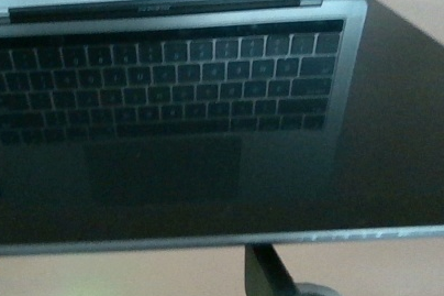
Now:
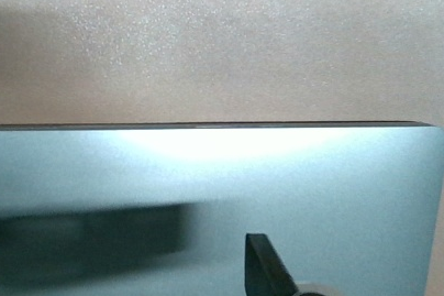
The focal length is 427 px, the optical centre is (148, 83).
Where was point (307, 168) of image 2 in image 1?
out of view
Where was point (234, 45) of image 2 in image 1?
out of view
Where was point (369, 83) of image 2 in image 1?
out of view
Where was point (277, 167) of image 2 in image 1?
out of view
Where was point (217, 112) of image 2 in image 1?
out of view
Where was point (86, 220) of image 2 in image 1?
out of view
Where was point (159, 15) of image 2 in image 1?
out of view
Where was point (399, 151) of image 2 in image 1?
out of view
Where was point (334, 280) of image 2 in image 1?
out of view
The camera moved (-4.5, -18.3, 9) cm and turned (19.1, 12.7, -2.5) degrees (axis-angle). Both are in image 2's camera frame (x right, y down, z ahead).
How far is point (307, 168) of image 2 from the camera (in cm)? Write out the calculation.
Same point in image 1: out of view, so can't triangulate
Depth by eye: about 19.2 cm
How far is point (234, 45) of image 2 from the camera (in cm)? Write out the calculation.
Same point in image 1: out of view, so can't triangulate
Depth by eye: about 18.1 cm
